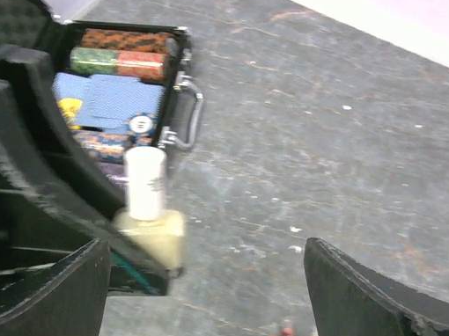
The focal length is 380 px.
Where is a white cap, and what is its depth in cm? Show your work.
Position in the image: (144, 159)
Edge pixels: (145, 146), (145, 220)
Size in pixels = 220 - 146 = 74 px
Actual size ≈ 3.4 cm
Distance from the camera = focal length · actual size / size in pixels = 380 · 3.4 / 74 = 17.5 cm
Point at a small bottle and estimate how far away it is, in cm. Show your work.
Position in the image: (150, 223)
Edge pixels: (147, 251), (156, 147)
Size in pixels = √((156 - 147)² + (251 - 147)²) = 104 px
Actual size ≈ 5.0 cm
Distance from the camera = focal length · actual size / size in pixels = 380 · 5.0 / 104 = 18.3 cm
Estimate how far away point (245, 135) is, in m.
0.525
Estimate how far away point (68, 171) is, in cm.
17.9
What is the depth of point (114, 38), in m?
0.564
